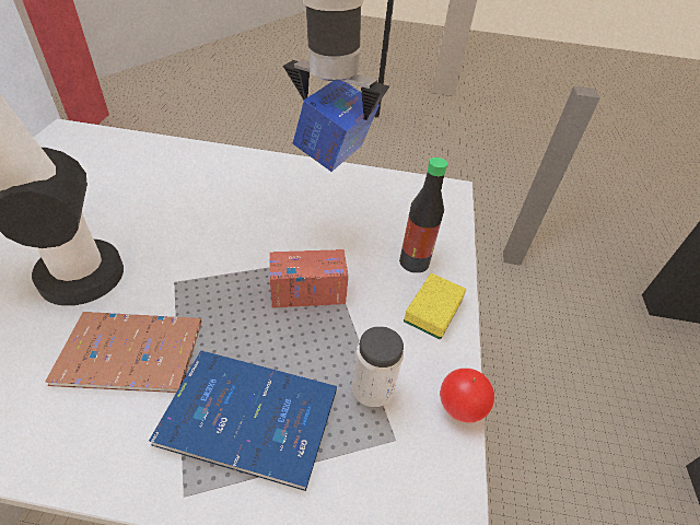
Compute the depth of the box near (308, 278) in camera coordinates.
30.2 in
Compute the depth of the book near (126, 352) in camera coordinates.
28.1 in
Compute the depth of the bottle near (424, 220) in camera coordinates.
31.7 in
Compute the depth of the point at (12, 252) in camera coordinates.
33.9 in
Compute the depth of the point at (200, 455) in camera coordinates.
24.0 in
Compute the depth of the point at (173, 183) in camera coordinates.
41.1 in
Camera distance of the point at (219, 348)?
29.3 in
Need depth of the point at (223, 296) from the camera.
32.3 in
